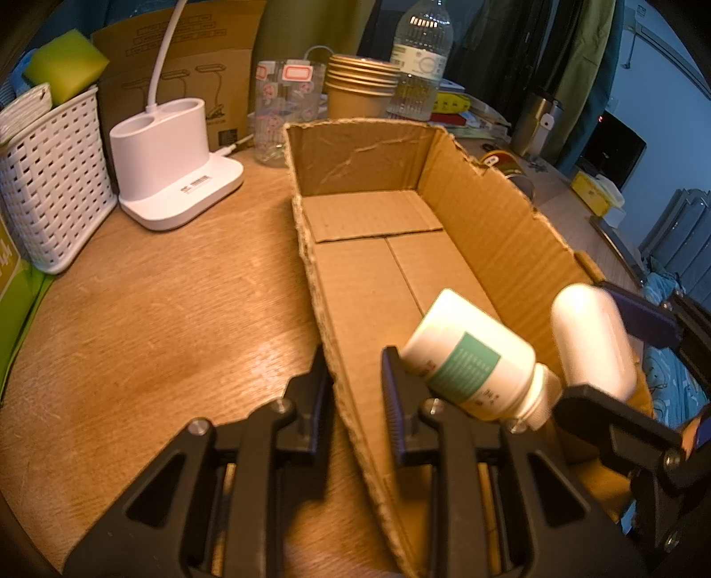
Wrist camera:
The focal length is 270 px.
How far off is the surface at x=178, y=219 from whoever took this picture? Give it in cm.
16.2
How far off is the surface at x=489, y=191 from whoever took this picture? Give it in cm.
15.5
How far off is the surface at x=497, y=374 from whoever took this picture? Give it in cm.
9.4
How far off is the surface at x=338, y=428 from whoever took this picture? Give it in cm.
11.2
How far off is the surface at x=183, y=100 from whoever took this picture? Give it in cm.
16.7
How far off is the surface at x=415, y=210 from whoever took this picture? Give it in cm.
21.4
